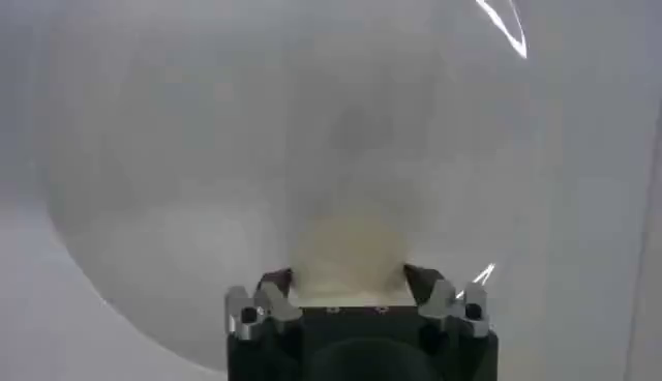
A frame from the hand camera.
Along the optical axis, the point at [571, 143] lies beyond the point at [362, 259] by thirty-five millimetres.
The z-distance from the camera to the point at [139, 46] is one hundred eighty-four millimetres.
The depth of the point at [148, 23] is one hundred eighty-three millimetres.
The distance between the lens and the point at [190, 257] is two hundred six millimetres.
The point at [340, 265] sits two hundred twenty-eight millimetres from the camera.
